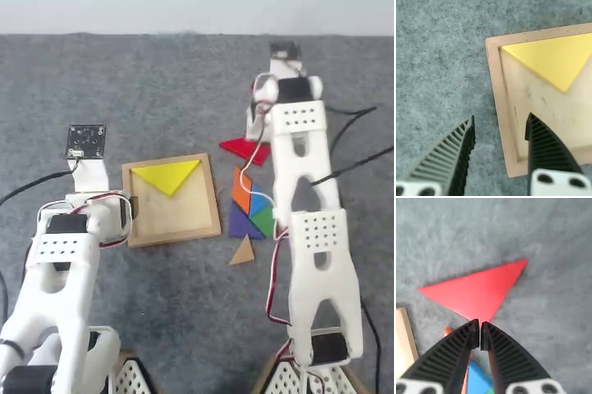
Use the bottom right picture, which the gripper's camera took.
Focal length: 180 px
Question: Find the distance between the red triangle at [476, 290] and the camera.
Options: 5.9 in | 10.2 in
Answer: 5.9 in

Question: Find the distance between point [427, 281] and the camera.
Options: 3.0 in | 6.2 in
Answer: 6.2 in

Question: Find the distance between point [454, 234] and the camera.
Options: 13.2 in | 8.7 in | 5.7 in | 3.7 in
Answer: 5.7 in

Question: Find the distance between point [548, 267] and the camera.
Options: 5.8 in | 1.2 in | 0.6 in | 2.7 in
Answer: 5.8 in

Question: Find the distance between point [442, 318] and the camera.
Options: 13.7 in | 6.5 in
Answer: 6.5 in

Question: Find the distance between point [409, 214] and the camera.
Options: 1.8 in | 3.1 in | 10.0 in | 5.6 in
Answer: 5.6 in

